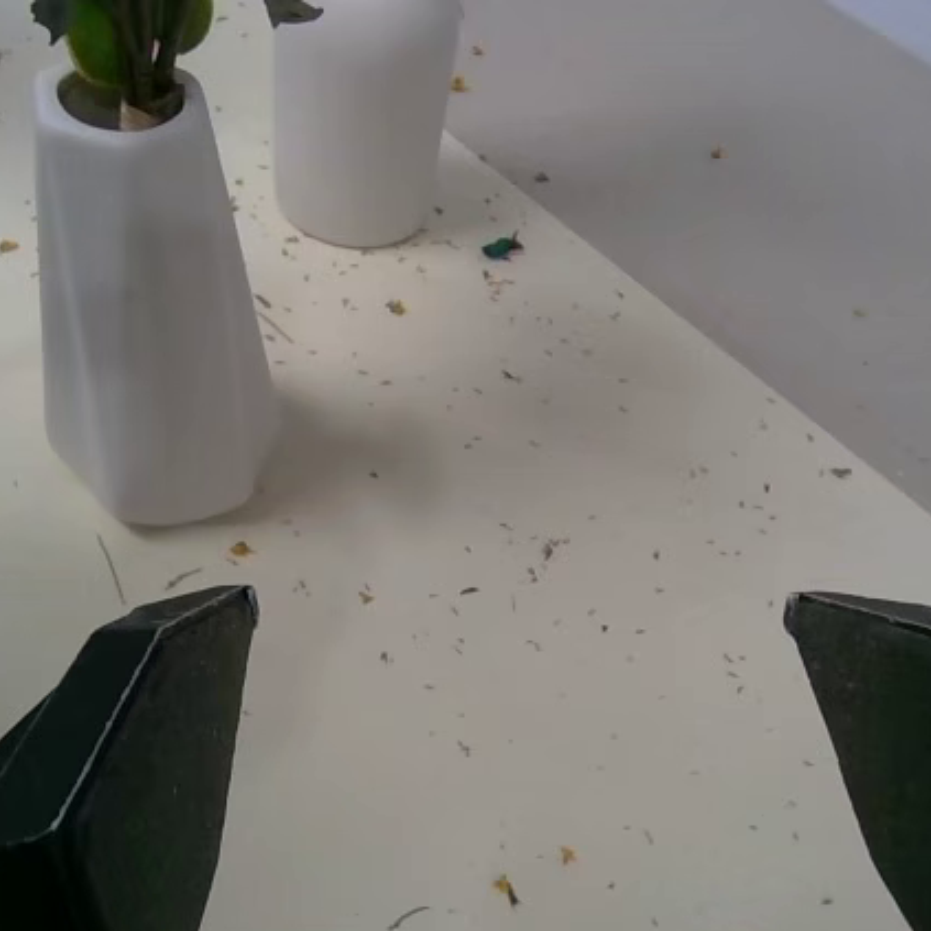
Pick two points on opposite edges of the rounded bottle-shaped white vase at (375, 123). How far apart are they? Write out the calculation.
True size ≈ 7.4 cm
Endpoints: (276, 123), (443, 123)
Size in pixels = 443 - 276 = 167 px
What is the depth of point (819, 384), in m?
0.430
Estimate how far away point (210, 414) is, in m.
0.273
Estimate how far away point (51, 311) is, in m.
0.250
